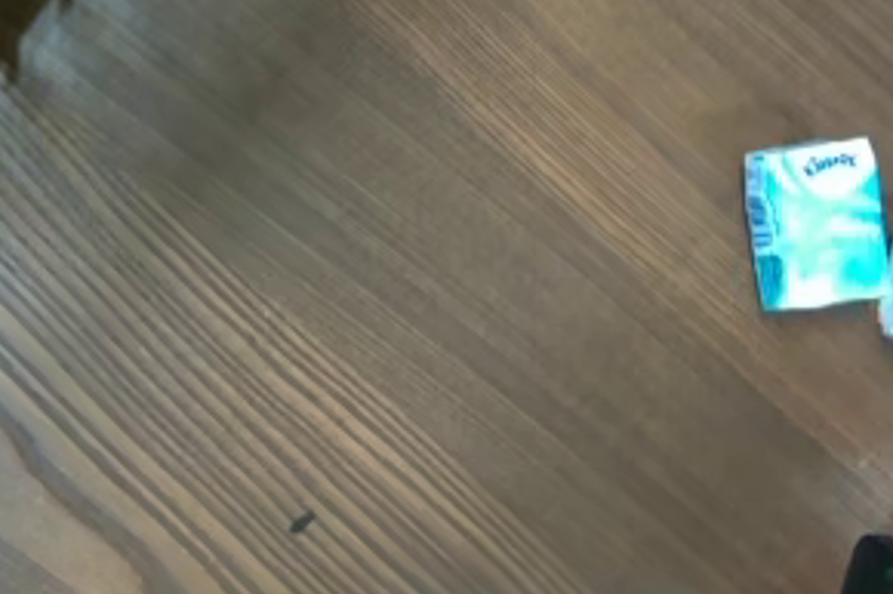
**To push the teal pack off the farther of the photo's left and right edges, which side of it do I poke, right or left?**
right

**If this image were split down the middle into two tiles, which tile would hold the teal pack, right or left?**
right

